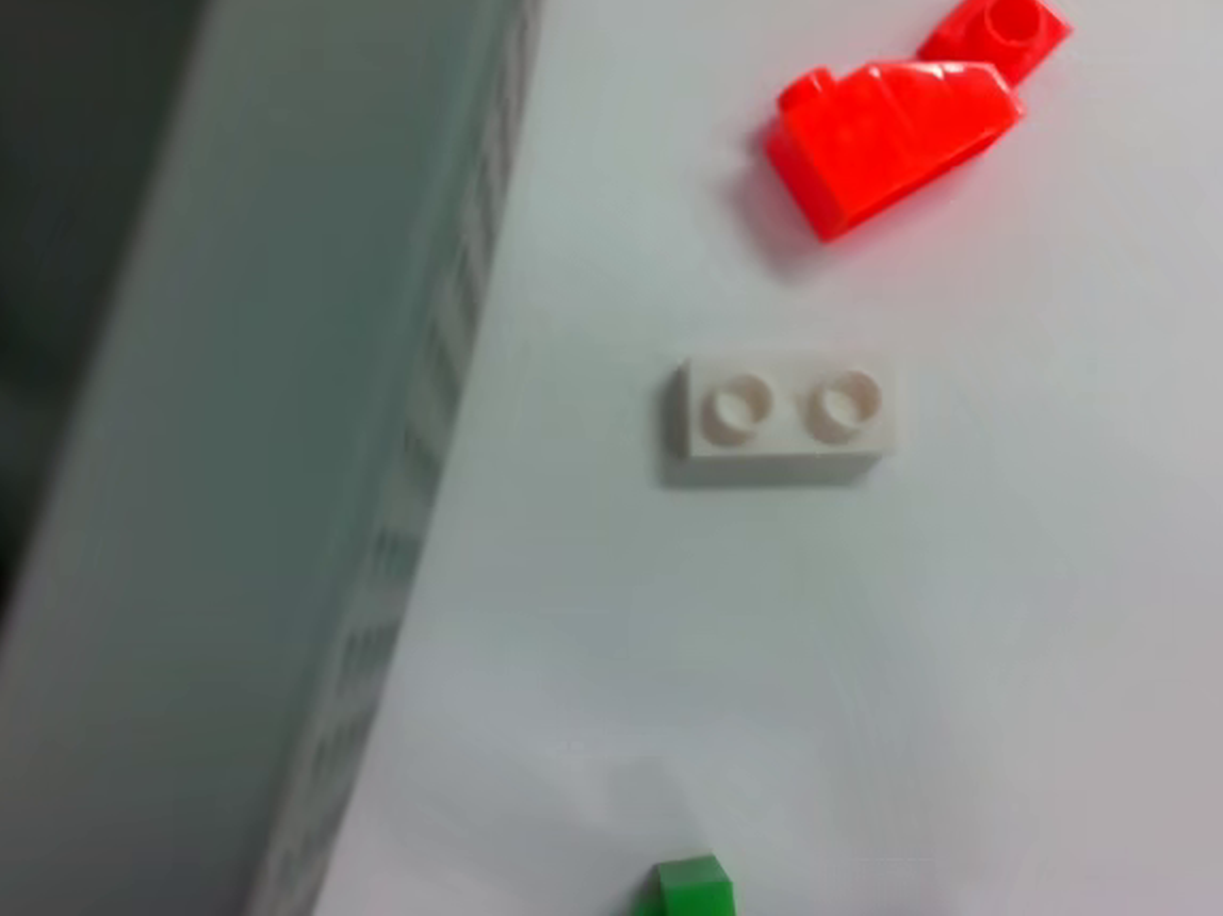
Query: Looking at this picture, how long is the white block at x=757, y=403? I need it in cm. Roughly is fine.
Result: 3 centimetres end to end.
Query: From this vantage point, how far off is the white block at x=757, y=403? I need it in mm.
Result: Approximately 194 millimetres.
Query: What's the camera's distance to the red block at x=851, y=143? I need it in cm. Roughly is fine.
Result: The red block at x=851, y=143 sits about 20 centimetres away.
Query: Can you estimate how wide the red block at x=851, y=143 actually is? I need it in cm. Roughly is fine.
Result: About 2 centimetres.
